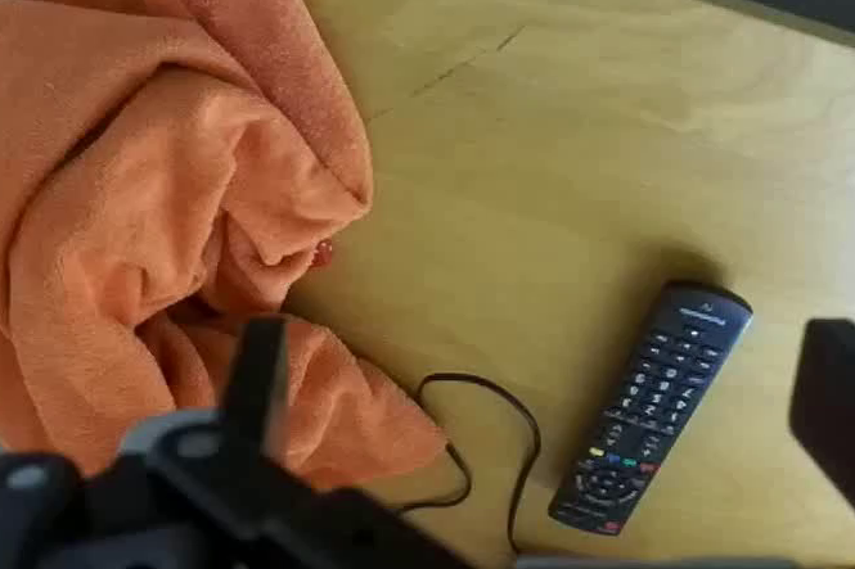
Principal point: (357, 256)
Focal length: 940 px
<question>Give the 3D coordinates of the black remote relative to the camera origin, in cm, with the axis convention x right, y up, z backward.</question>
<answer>(18.8, -3.5, -52.4)</answer>
